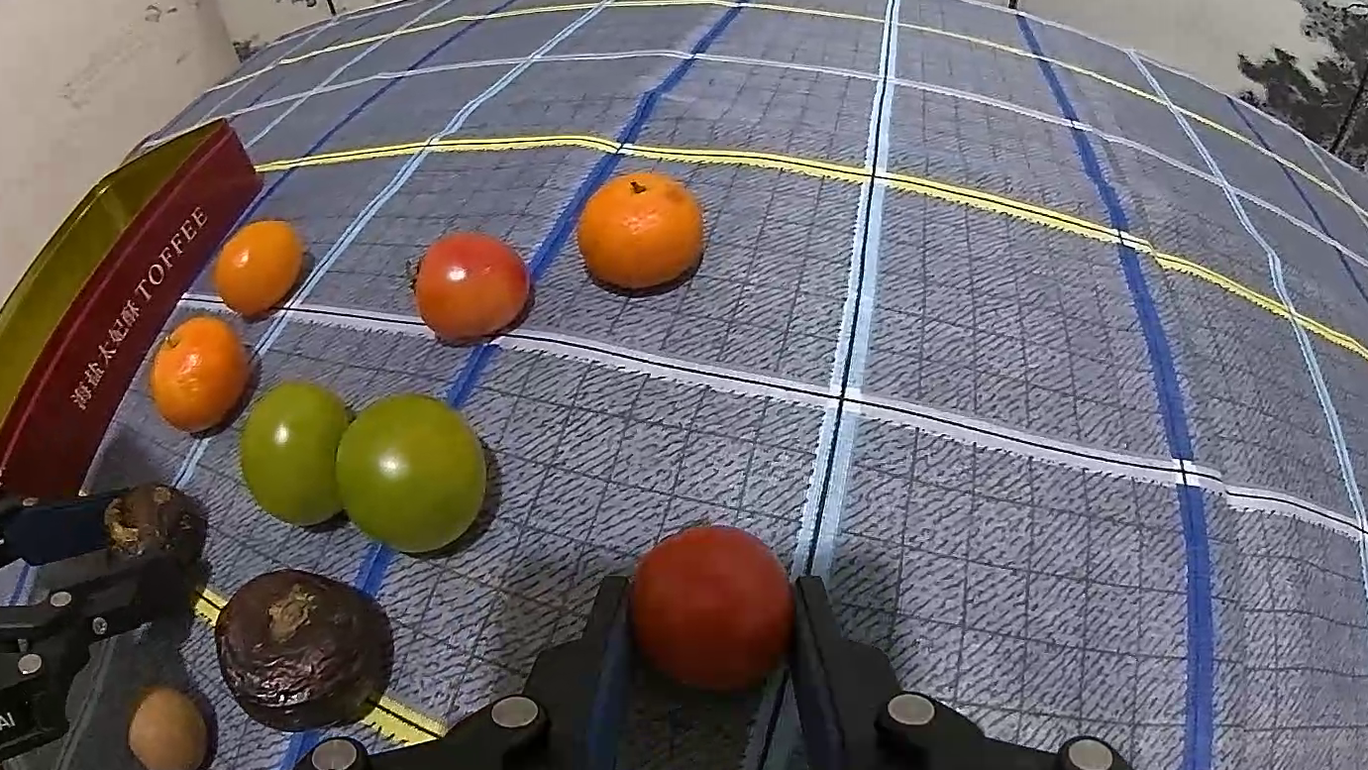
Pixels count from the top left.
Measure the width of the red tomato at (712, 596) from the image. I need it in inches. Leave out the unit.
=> 1.1
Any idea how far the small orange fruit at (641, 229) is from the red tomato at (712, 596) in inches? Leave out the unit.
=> 4.3
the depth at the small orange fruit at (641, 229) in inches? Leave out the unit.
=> 6.5
